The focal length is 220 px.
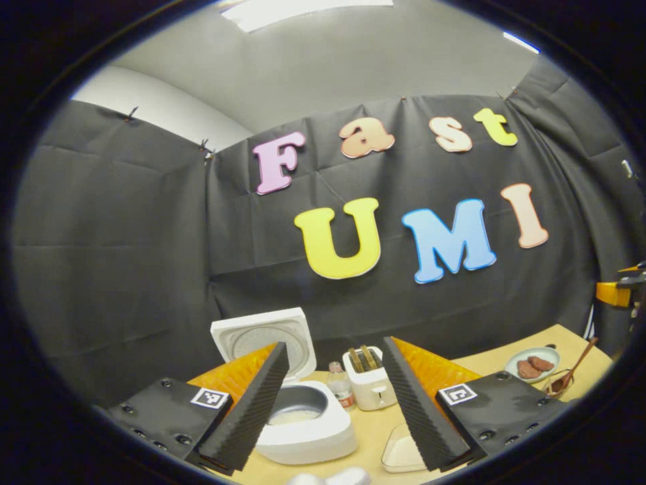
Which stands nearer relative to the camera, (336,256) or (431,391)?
(431,391)

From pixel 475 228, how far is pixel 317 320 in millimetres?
801

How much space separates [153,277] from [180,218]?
1.243 feet

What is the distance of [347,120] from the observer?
37.51 inches

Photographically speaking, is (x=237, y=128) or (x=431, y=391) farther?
(x=237, y=128)

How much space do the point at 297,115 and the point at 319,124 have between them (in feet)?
5.91

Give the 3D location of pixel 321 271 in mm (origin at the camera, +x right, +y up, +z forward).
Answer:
(-7, -138, 885)

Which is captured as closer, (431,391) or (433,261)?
(431,391)

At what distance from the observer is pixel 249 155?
1.09 metres

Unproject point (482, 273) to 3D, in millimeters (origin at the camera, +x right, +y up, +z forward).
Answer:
(644, -142, 690)

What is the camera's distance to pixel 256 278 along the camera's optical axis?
0.96 m

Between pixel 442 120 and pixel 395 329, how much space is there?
1149mm

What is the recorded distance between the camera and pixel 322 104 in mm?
2147

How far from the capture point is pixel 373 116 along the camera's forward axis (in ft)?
2.98

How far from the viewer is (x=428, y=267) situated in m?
0.77

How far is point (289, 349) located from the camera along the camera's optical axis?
52.4 centimetres

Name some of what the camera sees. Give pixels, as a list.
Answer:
- rice cooker [305,417]

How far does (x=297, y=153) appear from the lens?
1011 millimetres
